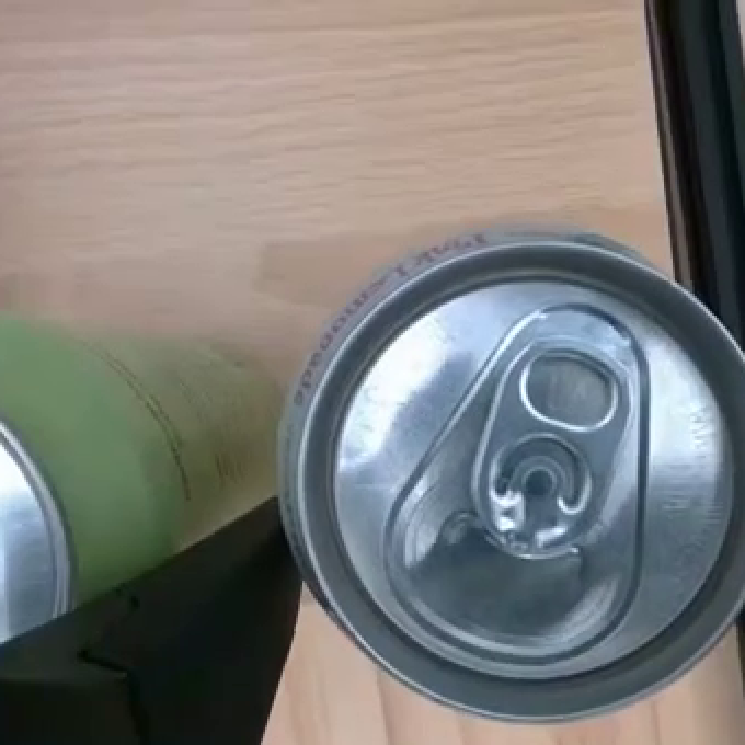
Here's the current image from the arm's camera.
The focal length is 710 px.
**Gripper needs to go left or right to reach the light-green can at <90, 428>?**
Left

**How far would the fingers have to move in a straight line to touch the silver-topped can at <526, 505>?**
~23mm

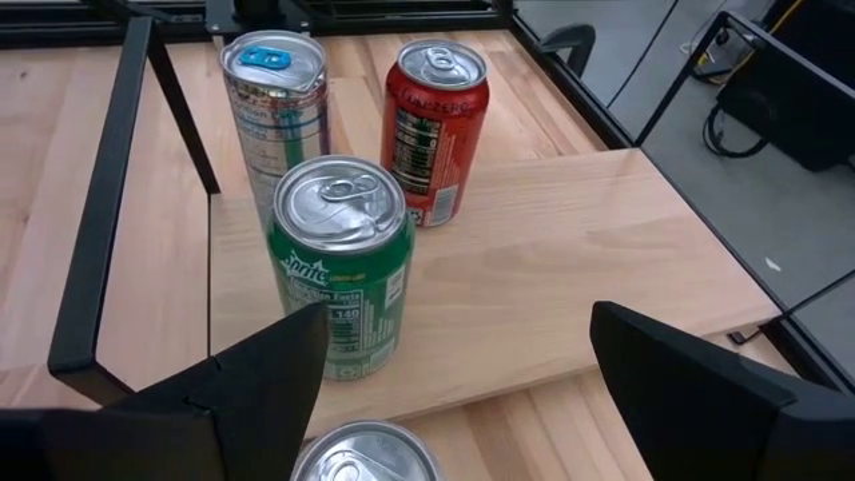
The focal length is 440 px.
**Gripper needs to go left or right to reach the silver can at <277, 118>?**
Left

**How far would the fingers have to move in a straight line to touch the red can at <434, 128>?**
~169mm

